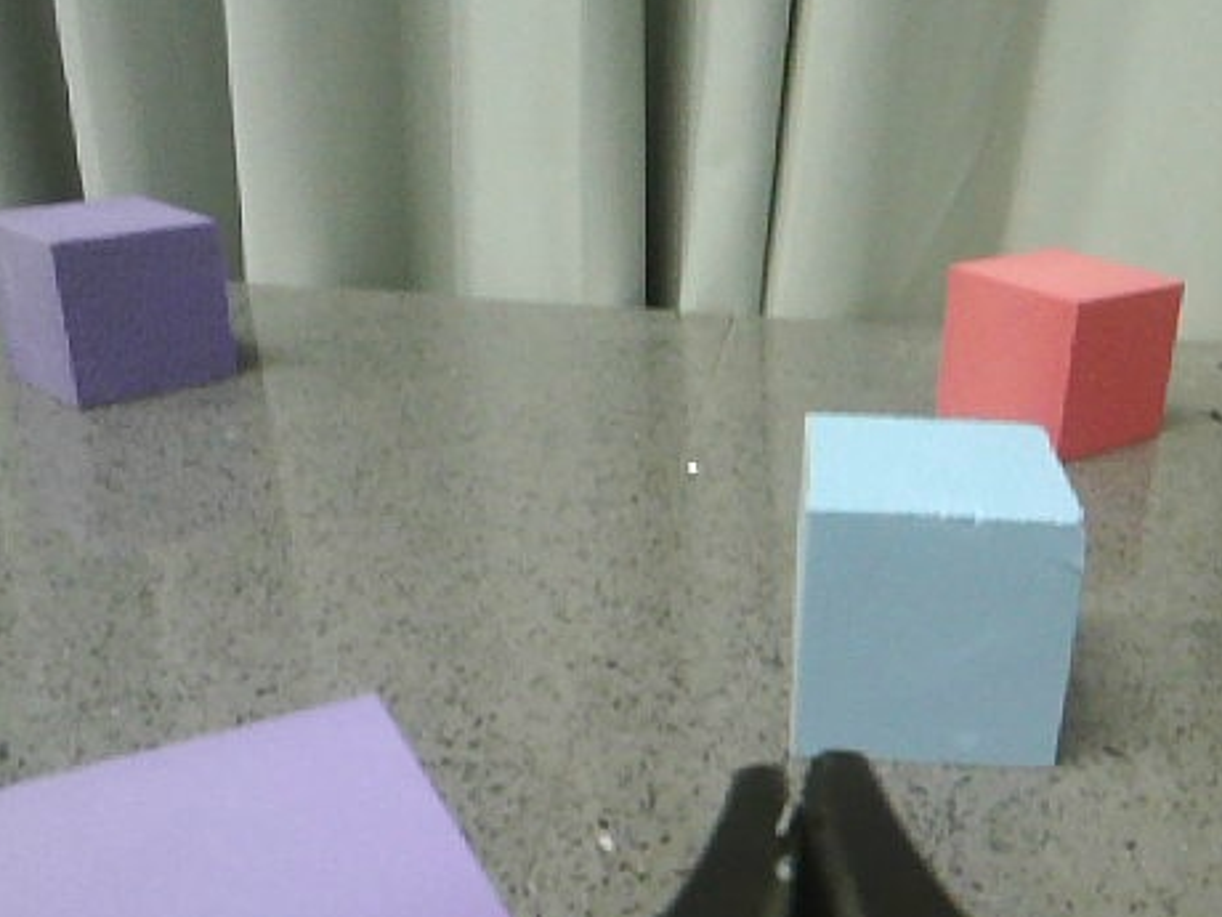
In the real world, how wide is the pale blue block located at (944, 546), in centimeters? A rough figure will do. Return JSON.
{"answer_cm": 6}
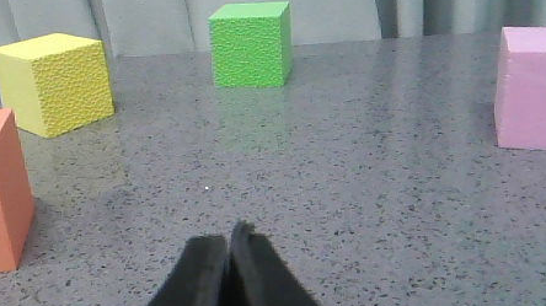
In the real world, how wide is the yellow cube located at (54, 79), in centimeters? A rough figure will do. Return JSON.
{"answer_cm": 8}
